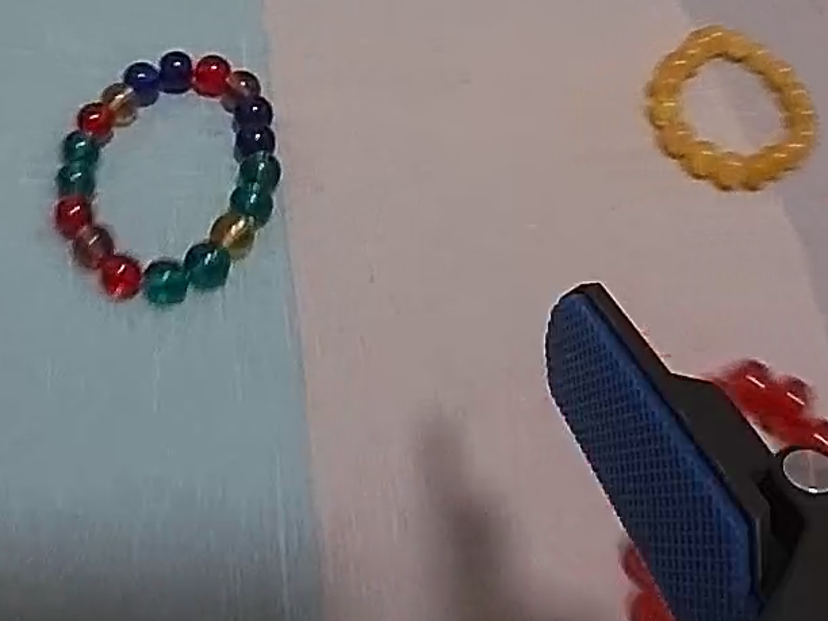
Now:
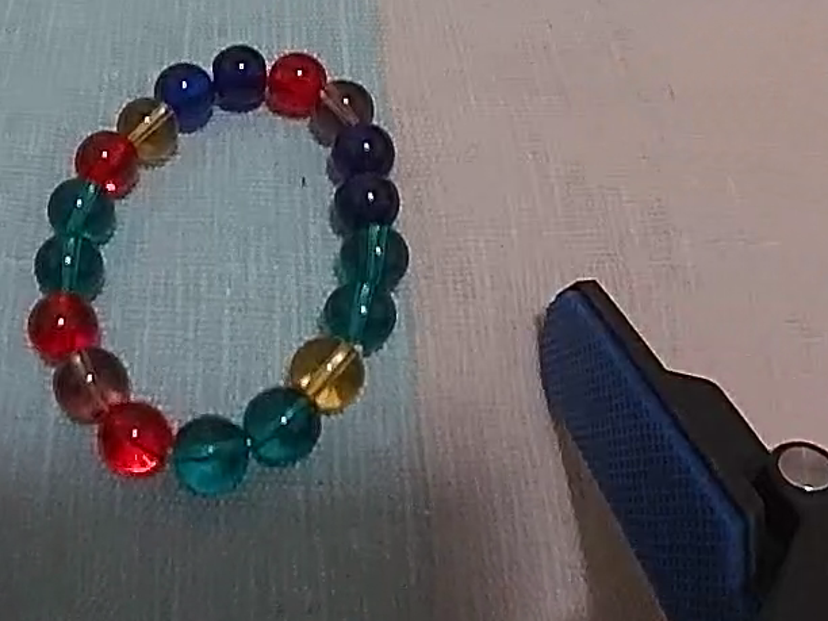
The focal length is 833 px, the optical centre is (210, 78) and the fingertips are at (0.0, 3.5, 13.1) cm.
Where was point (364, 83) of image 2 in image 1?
[256, 73]
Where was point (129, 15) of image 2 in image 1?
[103, 34]
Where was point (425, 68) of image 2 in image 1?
[300, 65]
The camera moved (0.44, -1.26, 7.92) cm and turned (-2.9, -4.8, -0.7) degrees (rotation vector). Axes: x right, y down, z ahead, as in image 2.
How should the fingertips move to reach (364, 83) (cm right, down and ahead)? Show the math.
In image 1: (256, 73)
Lens distortion: small
Without the rotation = (256, 73) rotated by (2.9, 4.8, 0.7) degrees = (327, 32)
Shift in y = 32 - 83 = -51 px
Pixels from centre = 32 - 78 = -46 px
Depth = (focal length * move down - pixels from centre * move ahead) / shift = (833 * (-1.26) - (-46) * 7.92) / (-51) = (-1049.58 - (-364.32)) / (-51) = -685.26 / (-51) = 13.4 cm
Right of the camera = (x - centre x) * depth / focal length = (364 - 210) * 13.4 / 833 = 2.5 cm
Down from the camera = (y - centre y) * depth / focal length = (83 - 78) * 13.4 / 833 = 0.1 cm
From the fingertips = (right, down, depth) - fingertips = (2.5, 0.1, 13.4) - (0.0, 3.5, 13.1) = (2.5, -3.4, 0.3) cm
Between the fingers? no
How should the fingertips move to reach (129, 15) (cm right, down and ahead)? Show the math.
In image 1: (103, 34)
Lens distortion: small
Without the rotation = (103, 34) rotated by (2.9, 4.8, 0.7) degrees = (174, -9)
Shift in x = 174 - 129 = 45 px
Pixels from centre = 174 - 210 = -36 px
Depth = (focal length * move right - pixels from centre * move ahead) / shift = (833 * 0.44 - (-36) * 7.92) / 45 = (366.52 - (-285.12)) / 45 = 651.64 / 45 = 14.5 cm
Right of the camera = (x - centre x) * depth / focal length = (129 - 210) * 14.5 / 833 = -1.4 cm
Down from the camera = (y - centre y) * depth / focal length = (15 - 78) * 14.5 / 833 = -1.1 cm
From the fingertips = (right, down, depth) - fingertips = (-1.4, -1.1, 14.5) - (0.0, 3.5, 13.1) = (-1.4, -4.6, 1.4) cm
Between the fingers? no
